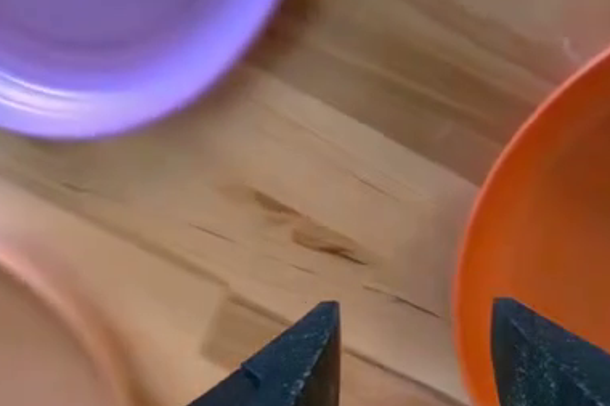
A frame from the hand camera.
Estimate the distance between the fingertips and the purple plate near <63, 39>.
A) 18.4 cm
B) 26.7 cm
A
